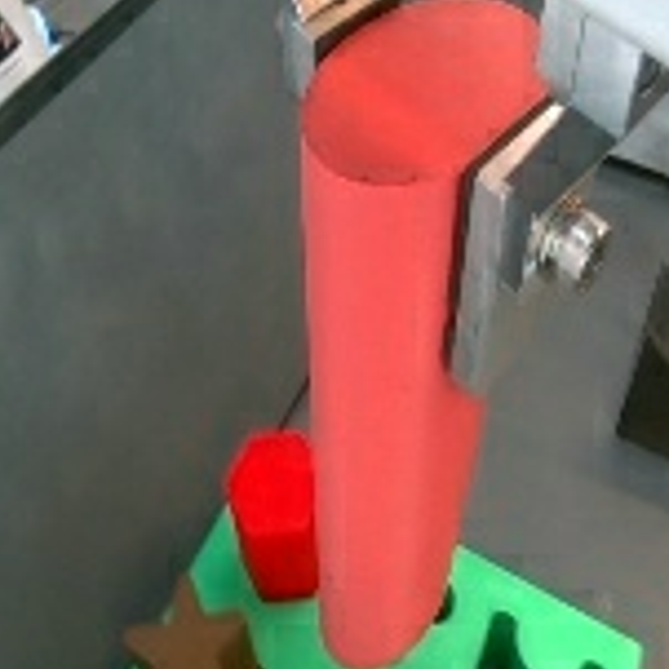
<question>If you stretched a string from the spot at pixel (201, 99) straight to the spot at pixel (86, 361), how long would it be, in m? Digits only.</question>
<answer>0.16</answer>
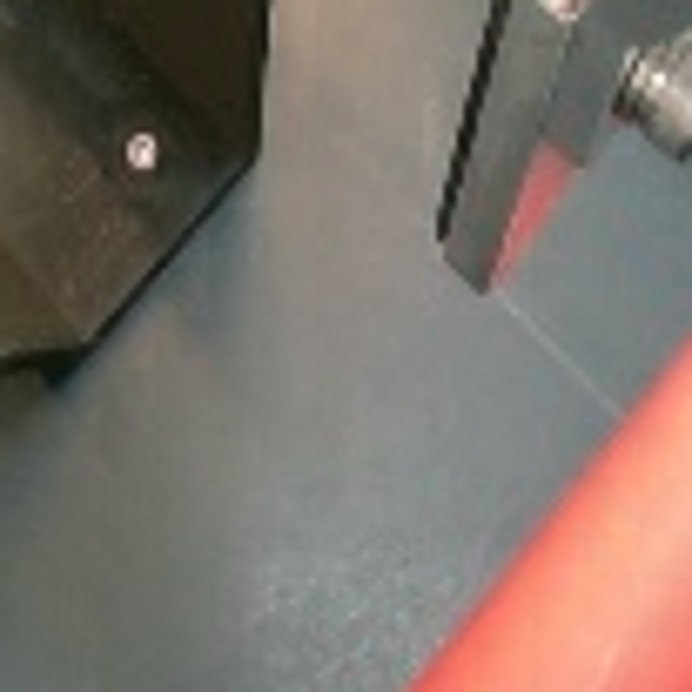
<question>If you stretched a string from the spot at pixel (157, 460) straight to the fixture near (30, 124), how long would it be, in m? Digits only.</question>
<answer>0.09</answer>
